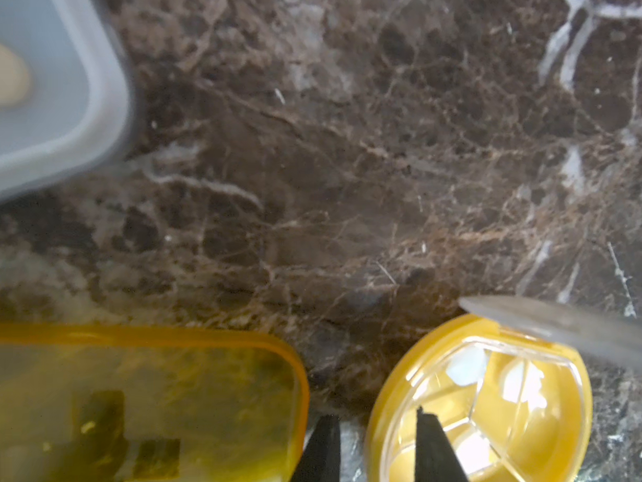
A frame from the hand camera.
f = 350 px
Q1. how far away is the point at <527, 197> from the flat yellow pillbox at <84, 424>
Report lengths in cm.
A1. 13.5

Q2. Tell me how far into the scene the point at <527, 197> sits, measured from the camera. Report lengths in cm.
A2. 10.4

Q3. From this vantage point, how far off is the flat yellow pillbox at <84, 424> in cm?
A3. 9.7

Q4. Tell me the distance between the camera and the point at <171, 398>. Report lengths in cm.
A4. 9.9

